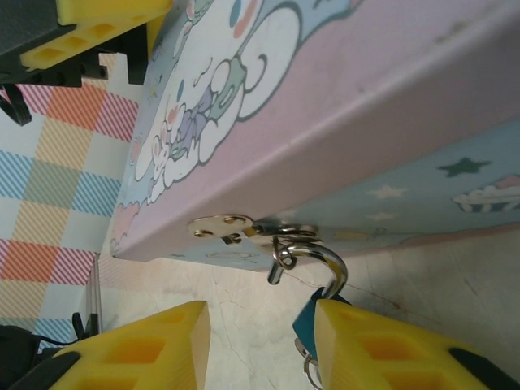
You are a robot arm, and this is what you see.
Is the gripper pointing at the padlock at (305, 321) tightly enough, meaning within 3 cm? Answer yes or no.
yes

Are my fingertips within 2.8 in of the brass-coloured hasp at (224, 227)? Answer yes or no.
yes

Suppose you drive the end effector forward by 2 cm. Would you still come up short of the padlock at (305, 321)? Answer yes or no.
no

